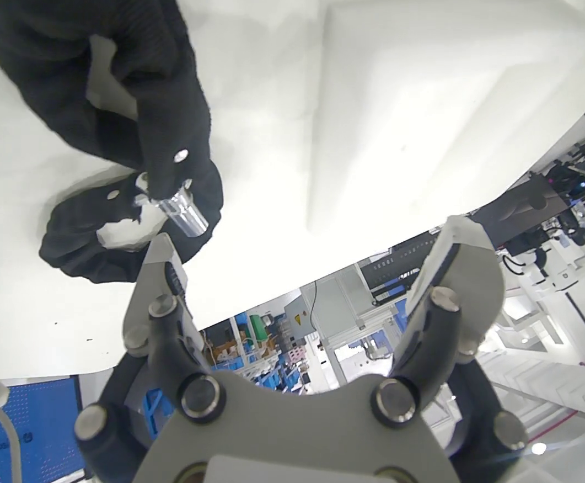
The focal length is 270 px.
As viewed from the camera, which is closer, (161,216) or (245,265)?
(161,216)

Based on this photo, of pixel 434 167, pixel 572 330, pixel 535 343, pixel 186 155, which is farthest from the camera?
pixel 535 343

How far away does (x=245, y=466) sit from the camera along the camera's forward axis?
5.2cm

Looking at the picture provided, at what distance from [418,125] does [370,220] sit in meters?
0.152

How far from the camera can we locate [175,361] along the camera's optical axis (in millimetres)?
74

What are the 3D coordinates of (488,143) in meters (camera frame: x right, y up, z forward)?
(0.164, 0.081, 0.206)

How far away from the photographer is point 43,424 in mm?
2336

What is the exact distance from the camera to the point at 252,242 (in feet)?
1.017

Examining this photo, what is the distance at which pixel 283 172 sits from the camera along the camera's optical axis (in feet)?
0.690

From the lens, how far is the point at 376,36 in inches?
4.47

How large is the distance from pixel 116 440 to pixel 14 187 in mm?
151

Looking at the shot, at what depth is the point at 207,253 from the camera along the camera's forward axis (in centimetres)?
29.1

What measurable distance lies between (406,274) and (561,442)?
3.352 meters

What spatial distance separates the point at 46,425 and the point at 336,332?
3.051 metres

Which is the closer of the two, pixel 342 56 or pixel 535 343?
pixel 342 56

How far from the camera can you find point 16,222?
0.156 m

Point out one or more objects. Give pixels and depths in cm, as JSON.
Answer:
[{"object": "lock", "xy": [153, 106], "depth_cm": 8.9}, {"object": "short metal cylinder", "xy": [186, 213], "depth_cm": 14.9}]

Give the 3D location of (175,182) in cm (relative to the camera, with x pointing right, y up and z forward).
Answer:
(-5.7, 2.9, 12.7)
